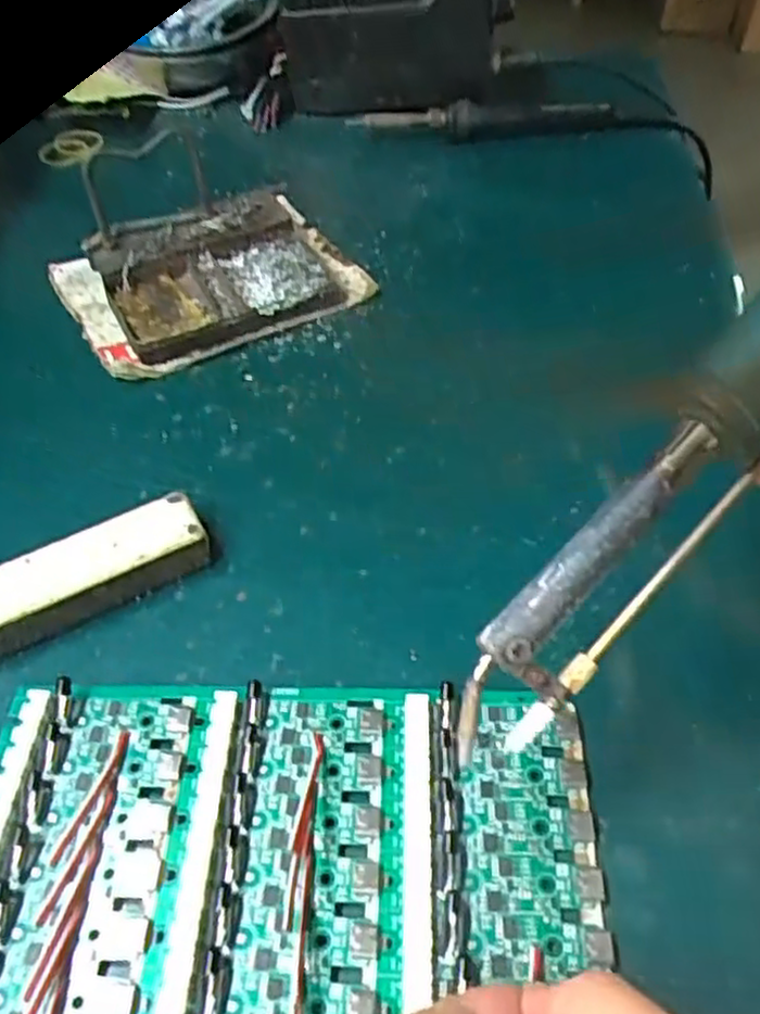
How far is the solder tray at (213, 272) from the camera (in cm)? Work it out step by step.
Edges: (83, 337), (336, 245)
True span across the line of sight ≈ 14.7 cm
Span in the image = √((336 − 83)² + (337 − 245)²) = 269 px
Focal length ≈ 790 px
Distance = focal length × true span ÷ span in the image = 790 × 14.7 ÷ 269 = 43.2 cm
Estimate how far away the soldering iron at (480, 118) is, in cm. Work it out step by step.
Edges: (344, 121), (614, 119)
True span across the line of sight ≈ 18.9 cm
Span in the image = √((614 − 344)² + (121 − 119)²) = 270 px
Distance = focal length × true span ÷ span in the image = 790 × 18.9 ÷ 270 = 55.3 cm
